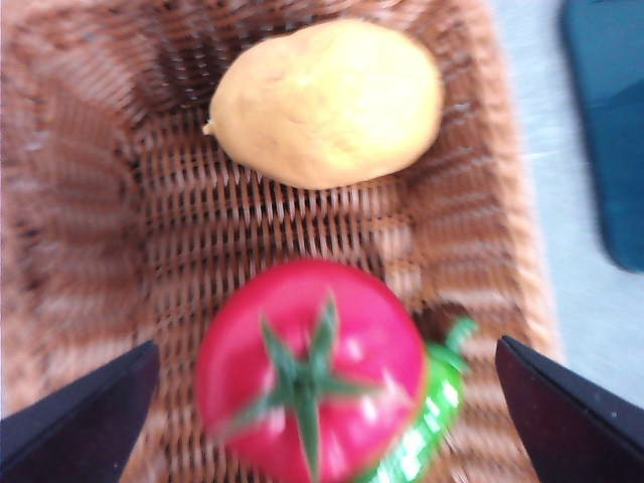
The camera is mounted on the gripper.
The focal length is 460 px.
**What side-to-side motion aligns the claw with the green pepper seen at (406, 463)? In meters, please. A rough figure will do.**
0.03 m right or so.

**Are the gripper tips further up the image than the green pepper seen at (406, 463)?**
Yes.

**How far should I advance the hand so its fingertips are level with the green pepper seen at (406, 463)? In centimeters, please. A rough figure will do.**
Approx. 4 cm.

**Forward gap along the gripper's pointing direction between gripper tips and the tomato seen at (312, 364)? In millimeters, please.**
15 mm in the pointing direction.

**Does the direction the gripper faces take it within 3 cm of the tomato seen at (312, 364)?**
Yes

